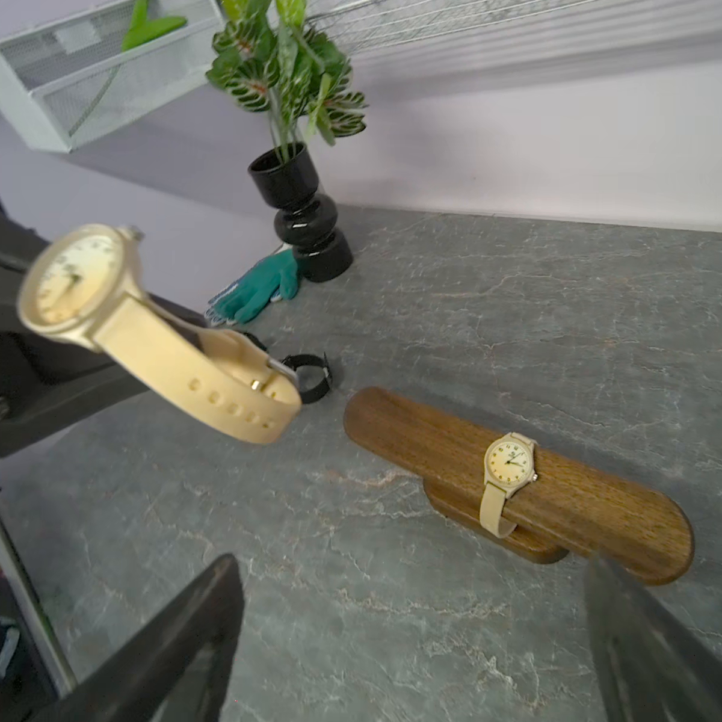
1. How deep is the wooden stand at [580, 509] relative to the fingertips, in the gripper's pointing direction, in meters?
about 0.12 meters
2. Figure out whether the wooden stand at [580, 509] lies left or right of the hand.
right
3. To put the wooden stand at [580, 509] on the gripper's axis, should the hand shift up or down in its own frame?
down
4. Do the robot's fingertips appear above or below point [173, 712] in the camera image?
above
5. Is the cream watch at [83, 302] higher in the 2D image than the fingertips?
yes
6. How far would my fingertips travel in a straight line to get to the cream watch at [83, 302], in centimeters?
about 9 centimeters
